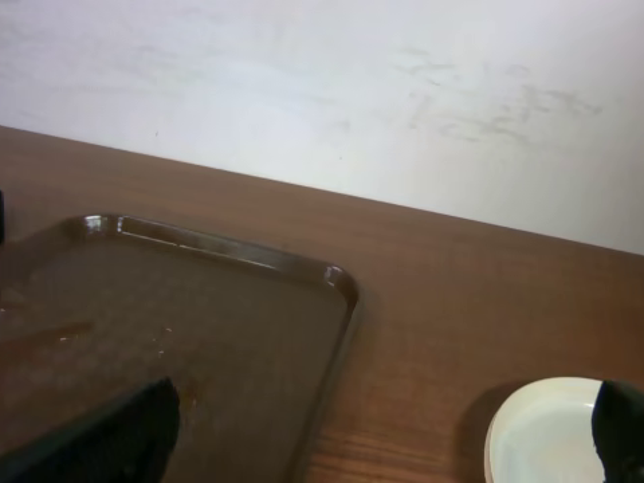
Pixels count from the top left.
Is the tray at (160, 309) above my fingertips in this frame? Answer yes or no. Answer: yes
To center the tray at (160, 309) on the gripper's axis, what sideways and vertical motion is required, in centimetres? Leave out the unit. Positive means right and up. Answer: -18.7, -13.1
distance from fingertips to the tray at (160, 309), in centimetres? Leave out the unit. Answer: 32.4
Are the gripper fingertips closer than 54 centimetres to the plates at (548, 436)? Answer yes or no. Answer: yes
